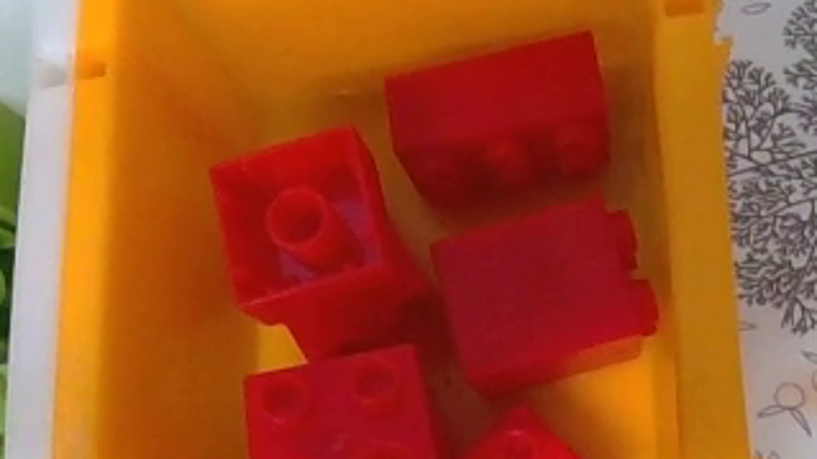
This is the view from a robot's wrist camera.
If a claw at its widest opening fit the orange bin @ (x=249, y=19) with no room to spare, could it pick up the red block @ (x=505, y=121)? Yes.
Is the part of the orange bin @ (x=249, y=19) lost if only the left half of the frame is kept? No.
